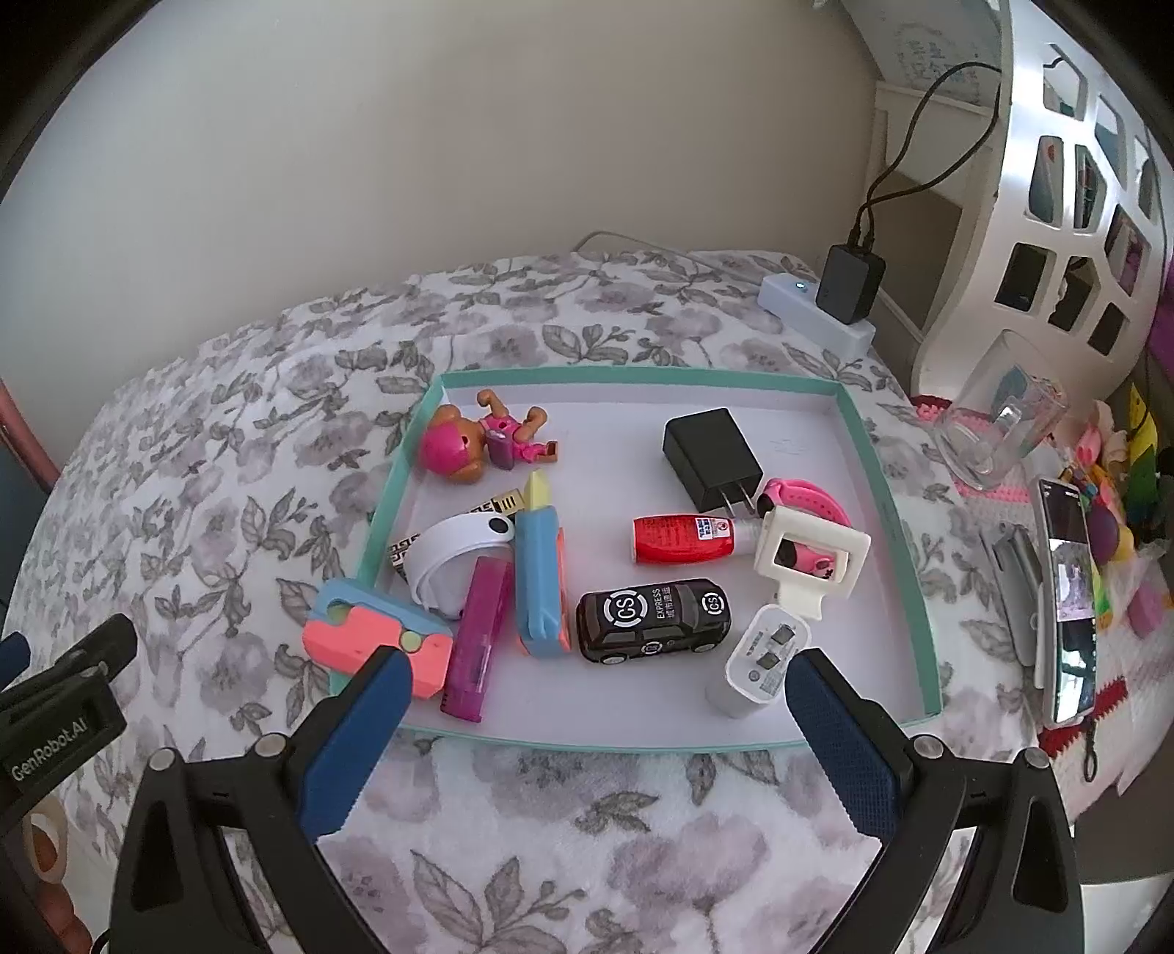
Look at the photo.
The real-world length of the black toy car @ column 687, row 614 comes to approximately 7cm.
